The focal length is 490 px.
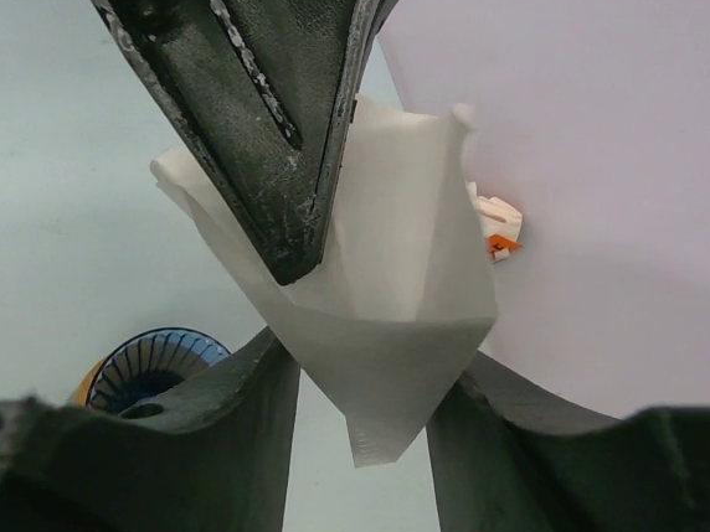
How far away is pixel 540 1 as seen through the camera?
64.7 centimetres

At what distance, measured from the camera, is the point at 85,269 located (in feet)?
1.553

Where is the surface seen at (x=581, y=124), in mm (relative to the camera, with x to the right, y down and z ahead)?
(296, -185, 625)

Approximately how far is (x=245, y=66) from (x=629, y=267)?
0.630 metres

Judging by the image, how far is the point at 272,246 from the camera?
9.8cm

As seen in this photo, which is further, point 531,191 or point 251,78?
point 531,191

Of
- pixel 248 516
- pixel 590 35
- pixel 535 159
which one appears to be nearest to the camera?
pixel 248 516

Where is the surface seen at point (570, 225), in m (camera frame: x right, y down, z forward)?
(0.292, -0.056, 0.652)

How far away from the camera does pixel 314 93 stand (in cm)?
9.1

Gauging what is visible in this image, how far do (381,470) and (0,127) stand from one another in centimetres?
54.9

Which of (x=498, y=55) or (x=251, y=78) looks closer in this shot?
(x=251, y=78)

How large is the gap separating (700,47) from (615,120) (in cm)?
11.0

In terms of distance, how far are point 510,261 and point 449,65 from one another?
0.329 m

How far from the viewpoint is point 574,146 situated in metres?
0.637

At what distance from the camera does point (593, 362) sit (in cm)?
64.9

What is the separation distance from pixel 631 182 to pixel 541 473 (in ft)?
2.097

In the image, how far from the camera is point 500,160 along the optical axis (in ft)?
2.373

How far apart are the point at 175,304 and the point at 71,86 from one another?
266 millimetres

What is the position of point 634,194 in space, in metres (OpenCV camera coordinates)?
(0.343, -0.088, 0.586)

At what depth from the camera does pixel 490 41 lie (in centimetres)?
71.2

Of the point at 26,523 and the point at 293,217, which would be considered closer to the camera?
the point at 26,523

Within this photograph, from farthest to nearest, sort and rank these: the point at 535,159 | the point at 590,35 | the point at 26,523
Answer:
the point at 535,159
the point at 590,35
the point at 26,523

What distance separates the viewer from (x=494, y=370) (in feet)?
0.314
